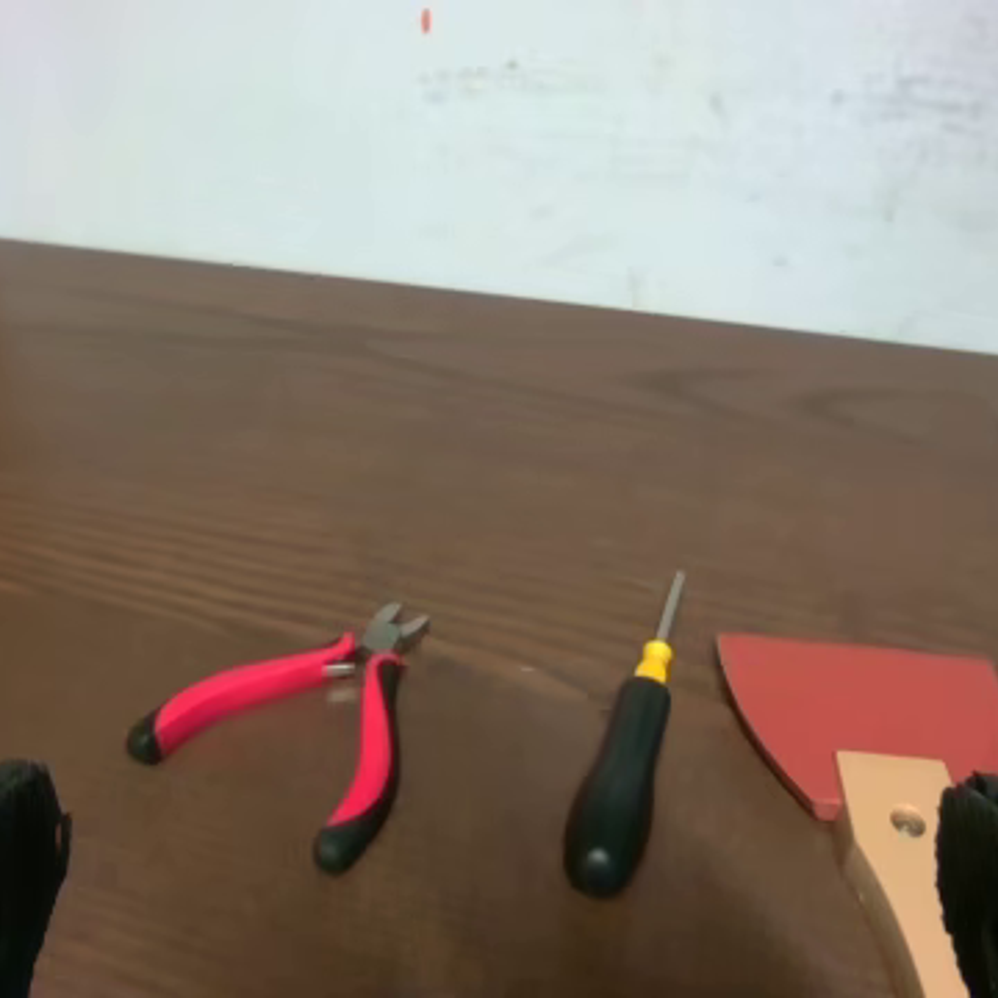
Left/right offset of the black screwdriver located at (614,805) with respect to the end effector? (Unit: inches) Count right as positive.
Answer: 1.3
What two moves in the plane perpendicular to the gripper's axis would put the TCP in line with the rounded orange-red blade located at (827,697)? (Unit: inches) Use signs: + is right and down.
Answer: [4.3, 4.8]
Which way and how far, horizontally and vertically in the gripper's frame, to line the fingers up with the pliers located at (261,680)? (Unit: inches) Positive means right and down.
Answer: [-3.3, 4.7]
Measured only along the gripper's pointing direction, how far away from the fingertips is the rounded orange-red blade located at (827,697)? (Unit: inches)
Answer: 6.9
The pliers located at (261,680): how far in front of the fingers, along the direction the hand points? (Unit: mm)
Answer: 179
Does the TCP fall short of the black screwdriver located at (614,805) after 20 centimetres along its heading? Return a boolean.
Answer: false
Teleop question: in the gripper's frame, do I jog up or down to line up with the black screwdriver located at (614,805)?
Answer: down
